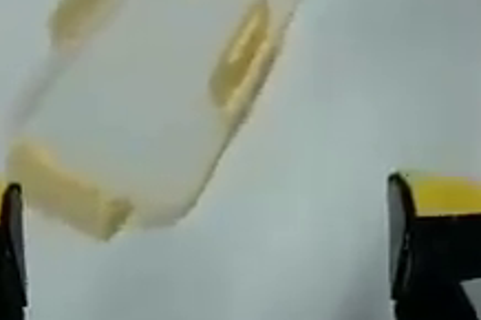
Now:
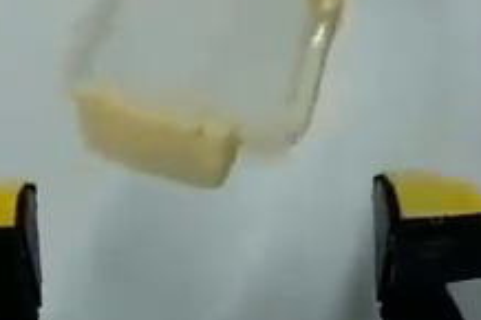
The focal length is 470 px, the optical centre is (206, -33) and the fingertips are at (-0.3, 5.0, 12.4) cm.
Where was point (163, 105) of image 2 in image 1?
[76, 164]
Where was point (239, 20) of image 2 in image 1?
[156, 105]
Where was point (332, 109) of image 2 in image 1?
[217, 195]
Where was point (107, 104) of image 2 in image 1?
[30, 154]
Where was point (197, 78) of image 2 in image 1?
[110, 147]
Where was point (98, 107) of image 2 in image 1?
[23, 154]
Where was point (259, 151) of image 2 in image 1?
[148, 218]
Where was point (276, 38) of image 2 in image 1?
[177, 128]
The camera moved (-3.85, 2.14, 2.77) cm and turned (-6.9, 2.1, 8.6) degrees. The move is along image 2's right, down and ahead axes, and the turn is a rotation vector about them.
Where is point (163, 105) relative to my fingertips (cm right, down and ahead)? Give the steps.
In image 1: (76, 164)
Lens distortion: too large to triangulate
Depth ≈ 18.6 cm
Right of the camera ≈ -1.8 cm
Down from the camera ≈ 5.7 cm
From the fingertips = (right, down, depth) - fingertips = (-1.8, 5.7, 18.6) - (-0.3, 5.0, 12.4) = (-1.5, 0.7, 6.2) cm
Would closing now pinch that exact spot? no
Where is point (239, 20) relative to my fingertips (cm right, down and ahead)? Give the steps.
In image 1: (156, 105)
Lens distortion: small
Corrected for the turn = (156, 105) rotated by (6.9, -2.1, -8.6) degrees = (157, 53)
Disparity in x = 157 - 239 = -82 px
Pixels from centre = 157 - 206 = -49 px
Depth = (focal length · move right - pixels from centre · move ahead) / disparity = (470 · (-3.85) - (-49) · 2.77) / (-82) = (-1809.5 - (-135.73)) / (-82) = -1673.77 / (-82) = 20.4 cm
Right of the camera = (x - centre x) · depth / focal length = (239 - 206) · 20.4 / 470 = 1.4 cm
Down from the camera = (y - centre y) · depth / focal length = (20 - (-33)) · 20.4 / 470 = 2.3 cm
From the fingertips = (right, down, depth) - fingertips = (1.4, 2.3, 20.4) - (-0.3, 5.0, 12.4) = (1.7, -2.7, 8.0) cm
Would closing now pinch that exact spot? no
